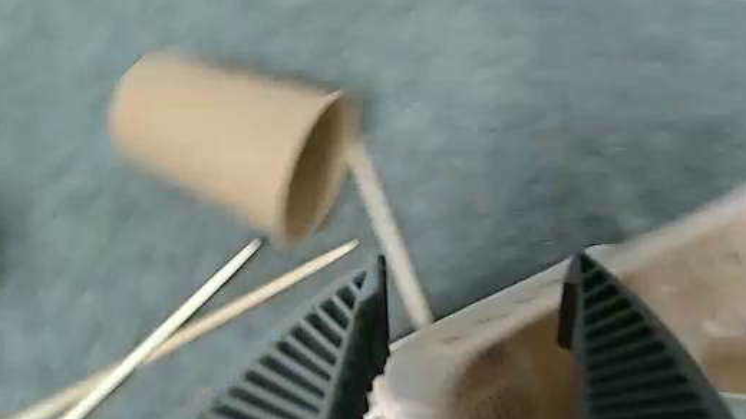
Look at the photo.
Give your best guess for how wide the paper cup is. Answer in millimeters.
61

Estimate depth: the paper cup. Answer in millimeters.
268

